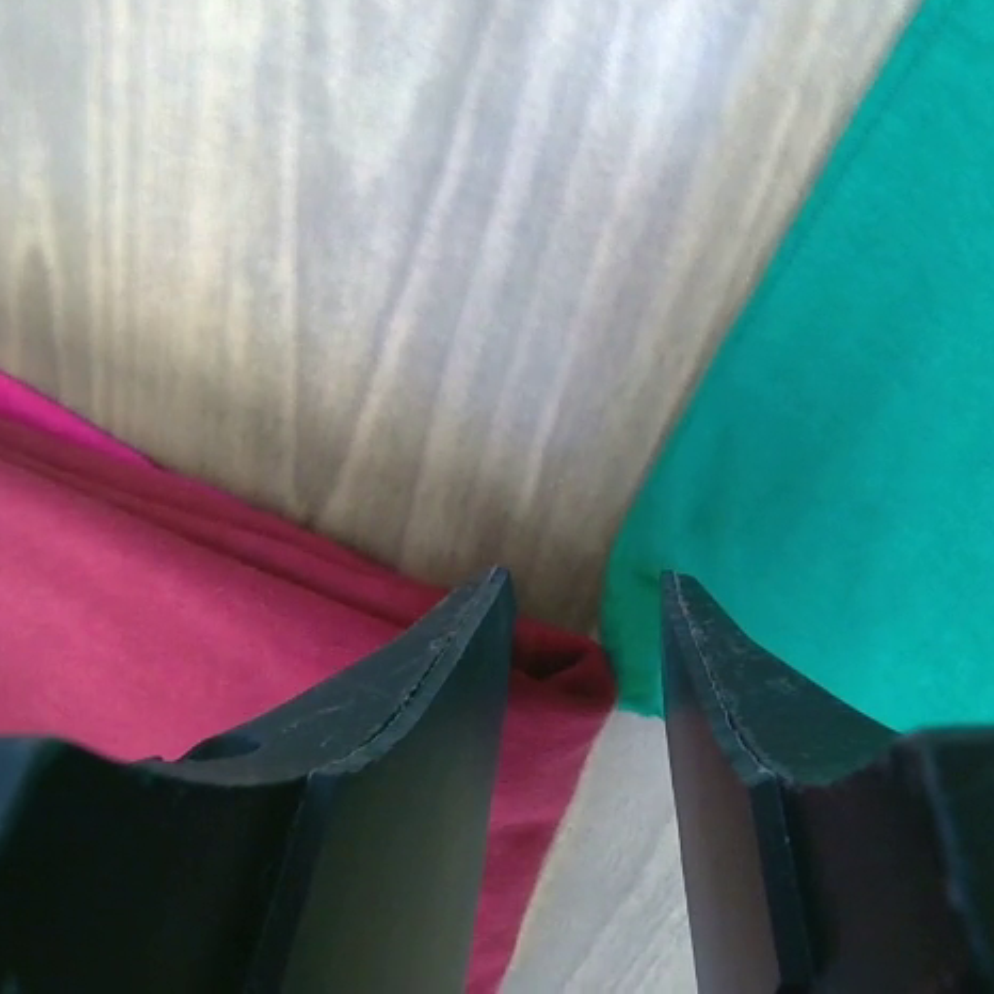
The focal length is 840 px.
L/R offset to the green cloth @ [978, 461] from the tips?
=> right by 6.8 cm
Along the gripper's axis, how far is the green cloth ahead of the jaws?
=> 1.2 cm
